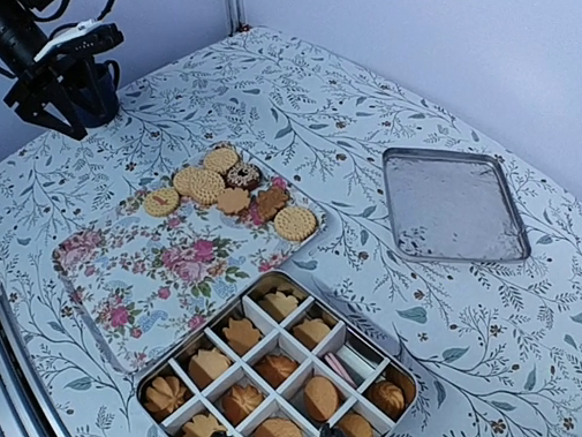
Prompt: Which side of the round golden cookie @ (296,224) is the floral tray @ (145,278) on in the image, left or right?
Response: left

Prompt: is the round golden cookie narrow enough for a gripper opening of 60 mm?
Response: yes

